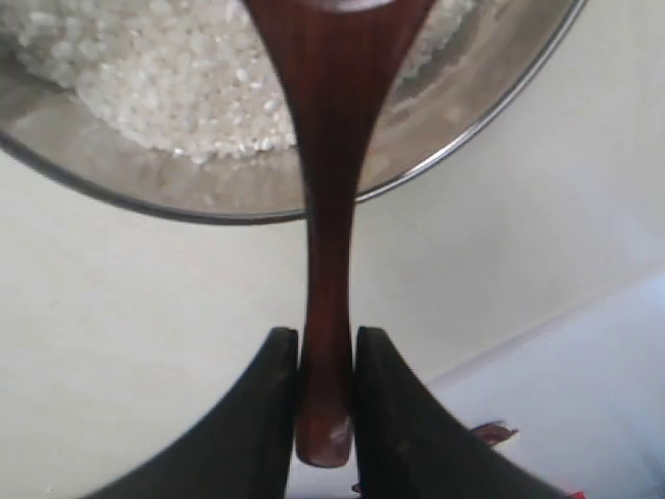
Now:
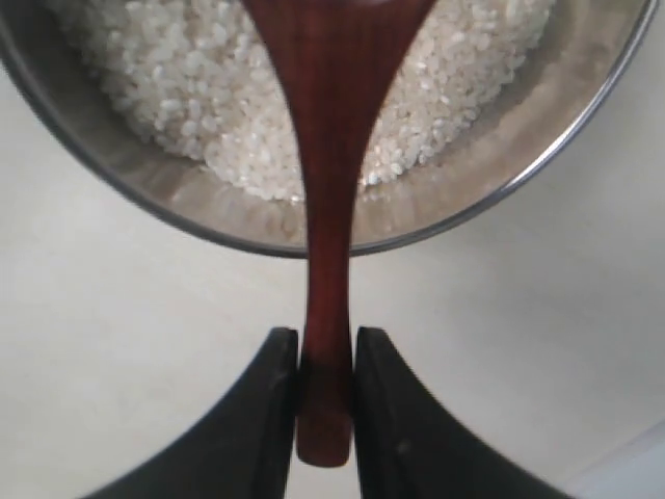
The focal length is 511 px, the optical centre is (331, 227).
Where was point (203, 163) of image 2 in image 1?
[72, 92]
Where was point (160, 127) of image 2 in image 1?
[26, 42]
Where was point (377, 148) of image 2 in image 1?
[276, 115]
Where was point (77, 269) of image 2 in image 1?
out of view
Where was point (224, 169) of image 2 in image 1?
[99, 105]
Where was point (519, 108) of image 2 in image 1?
[415, 105]
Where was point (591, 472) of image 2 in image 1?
hidden
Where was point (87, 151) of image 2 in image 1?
out of view
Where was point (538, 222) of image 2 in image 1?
[396, 199]
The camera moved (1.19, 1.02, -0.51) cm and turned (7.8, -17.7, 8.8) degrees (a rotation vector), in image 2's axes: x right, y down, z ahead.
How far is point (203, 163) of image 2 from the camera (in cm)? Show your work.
Same point in image 1: (72, 92)
Lens distortion: small
Without the rotation = (72, 92) rotated by (-7.8, 17.7, -8.8) degrees = (241, 199)
Shift in x = 241 - 203 = 38 px
Pixels from centre = 241 - 331 = -90 px
Depth = (focal length × move right - pixels from centre × move ahead) / shift = (511 × 1.19 - (-90) × (-0.51)) / 38 = (608.09 - 45.9) / 38 = 562.19 / 38 = 14.8 cm
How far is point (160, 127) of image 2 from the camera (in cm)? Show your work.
Same point in image 1: (26, 42)
Lens distortion: small
Without the rotation = (26, 42) rotated by (-7.8, 17.7, -8.8) degrees = (202, 165)
Shift in x = 202 - 160 = 42 px
Pixels from centre = 202 - 331 = -129 px
Depth = (focal length × move right - pixels from centre × move ahead) / shift = (511 × 1.19 - (-129) × (-0.51)) / 42 = (608.09 - 65.79) / 42 = 542.3 / 42 = 12.9 cm
